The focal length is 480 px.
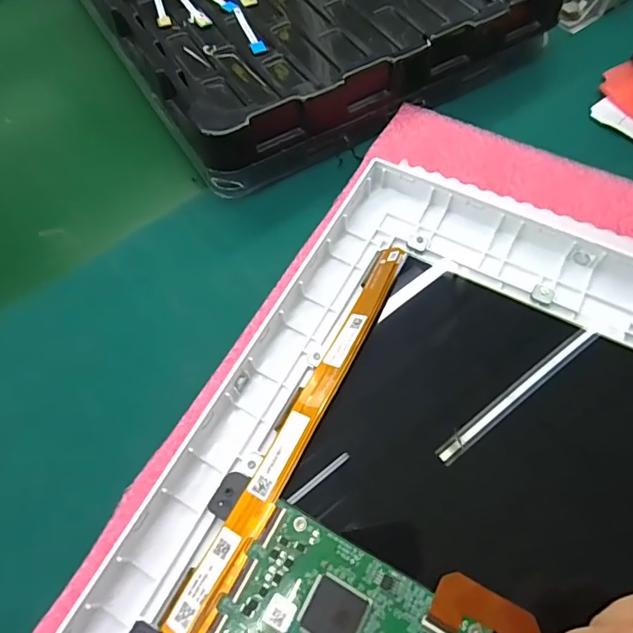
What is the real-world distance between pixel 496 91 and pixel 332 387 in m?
0.300

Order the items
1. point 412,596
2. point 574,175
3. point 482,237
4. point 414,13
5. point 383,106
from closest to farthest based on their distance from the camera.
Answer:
point 412,596, point 482,237, point 574,175, point 383,106, point 414,13

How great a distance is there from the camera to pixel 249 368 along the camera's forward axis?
0.776 ft

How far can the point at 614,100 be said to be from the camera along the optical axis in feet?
1.210

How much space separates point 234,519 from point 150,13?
1.304 ft

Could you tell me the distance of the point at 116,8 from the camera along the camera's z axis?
1.172 feet

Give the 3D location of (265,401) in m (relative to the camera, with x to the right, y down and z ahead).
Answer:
(-0.025, 0.041, 0.233)

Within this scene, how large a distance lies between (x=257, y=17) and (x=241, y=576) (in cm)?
40.5

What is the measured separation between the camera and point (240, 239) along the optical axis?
32.3cm

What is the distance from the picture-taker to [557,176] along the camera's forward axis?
0.311m

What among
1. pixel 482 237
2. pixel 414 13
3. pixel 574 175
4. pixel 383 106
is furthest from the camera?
pixel 414 13

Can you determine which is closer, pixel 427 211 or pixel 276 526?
pixel 276 526

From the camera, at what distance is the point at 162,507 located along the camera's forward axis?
212mm

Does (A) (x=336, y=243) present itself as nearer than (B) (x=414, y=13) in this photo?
Yes

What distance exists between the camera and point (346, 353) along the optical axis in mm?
233

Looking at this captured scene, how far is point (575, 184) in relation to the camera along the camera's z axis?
0.307m

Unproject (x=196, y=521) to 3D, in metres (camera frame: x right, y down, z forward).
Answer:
(-0.052, 0.089, 0.207)

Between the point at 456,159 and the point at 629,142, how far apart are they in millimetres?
138

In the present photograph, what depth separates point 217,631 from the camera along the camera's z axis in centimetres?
18.4

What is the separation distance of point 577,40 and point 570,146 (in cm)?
11.6

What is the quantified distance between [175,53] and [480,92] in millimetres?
242

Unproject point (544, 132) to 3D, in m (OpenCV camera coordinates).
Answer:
(0.172, -0.139, 0.368)

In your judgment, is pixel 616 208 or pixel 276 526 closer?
pixel 276 526
